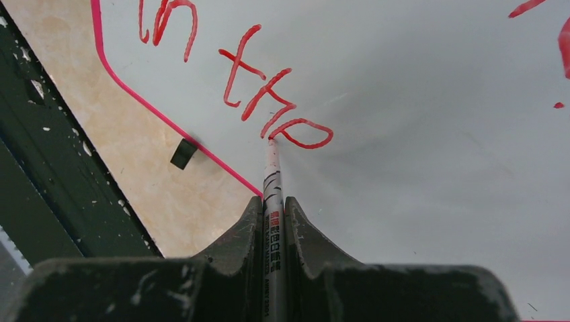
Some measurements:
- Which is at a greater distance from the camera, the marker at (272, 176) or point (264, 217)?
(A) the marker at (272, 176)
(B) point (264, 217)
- A
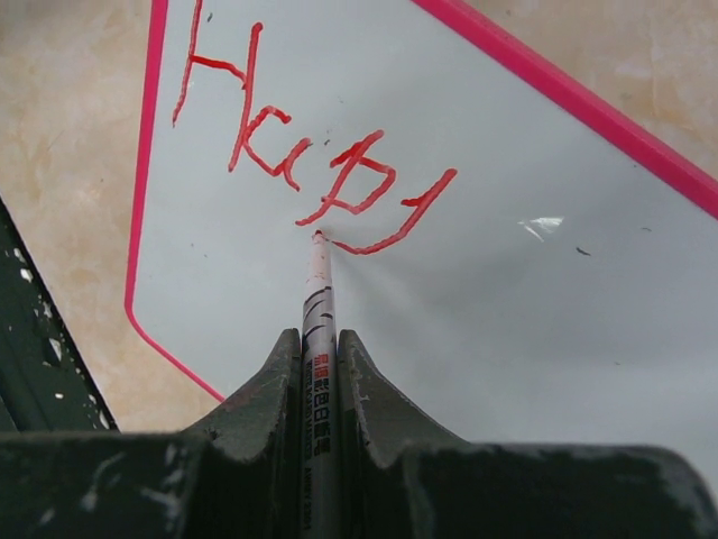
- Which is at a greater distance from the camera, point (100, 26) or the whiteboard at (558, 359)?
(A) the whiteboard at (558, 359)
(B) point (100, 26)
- B
